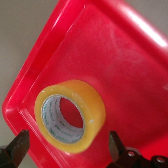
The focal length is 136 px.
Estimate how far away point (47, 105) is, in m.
0.24
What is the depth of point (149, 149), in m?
0.21
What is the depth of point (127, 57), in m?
0.20
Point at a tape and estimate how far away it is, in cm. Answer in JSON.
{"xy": [70, 116], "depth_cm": 27.2}
